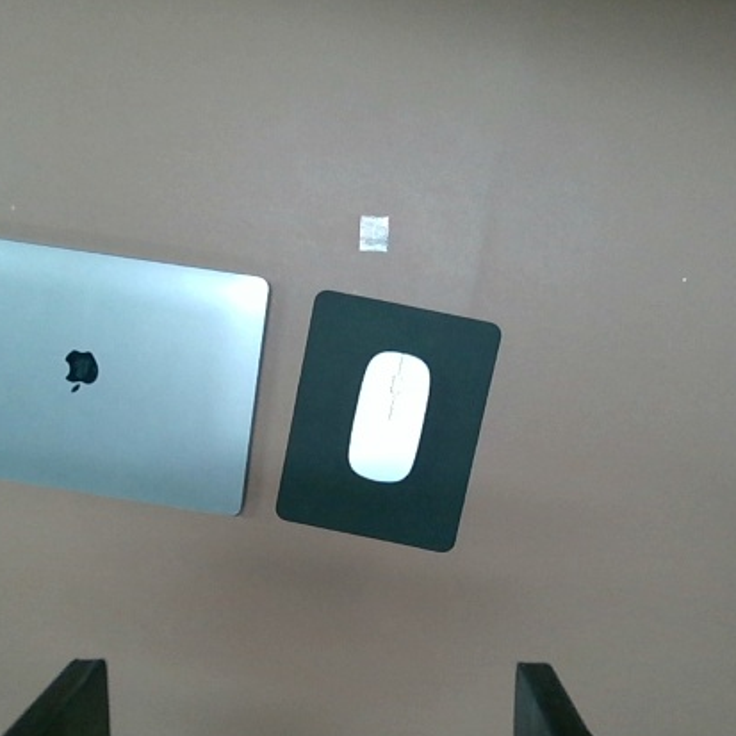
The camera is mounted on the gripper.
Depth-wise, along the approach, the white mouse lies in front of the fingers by 0.44 m.
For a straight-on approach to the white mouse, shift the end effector 0.04 m right and 0.06 m up.
